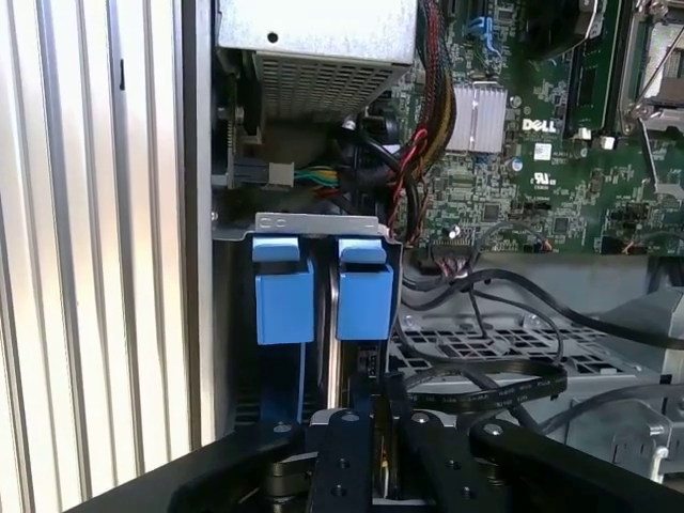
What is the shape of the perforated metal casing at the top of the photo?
The casing is box-shaped, with straight edges and flat faces.
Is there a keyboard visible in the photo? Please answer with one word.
No
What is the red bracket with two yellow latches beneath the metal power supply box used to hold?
The two latches there are blue rather than yellow, and the bracket is not red; what it holds cannot be clearly determined.
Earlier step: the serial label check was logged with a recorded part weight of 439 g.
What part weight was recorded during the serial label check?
439 g
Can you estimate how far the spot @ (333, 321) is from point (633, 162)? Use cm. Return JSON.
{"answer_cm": 29.1}
